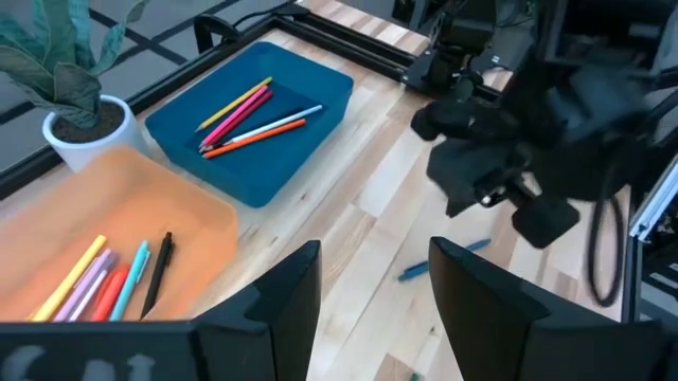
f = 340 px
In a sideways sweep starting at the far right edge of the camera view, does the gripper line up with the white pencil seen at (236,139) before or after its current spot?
after

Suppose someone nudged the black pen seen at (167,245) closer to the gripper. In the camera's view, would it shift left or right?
right

